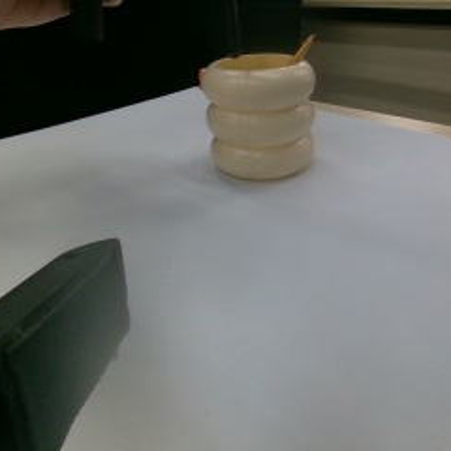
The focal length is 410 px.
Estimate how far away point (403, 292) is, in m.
0.24
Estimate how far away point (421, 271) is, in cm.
26.2
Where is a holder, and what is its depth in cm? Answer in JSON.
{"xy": [258, 115], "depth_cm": 34.8}
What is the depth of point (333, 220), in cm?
31.8
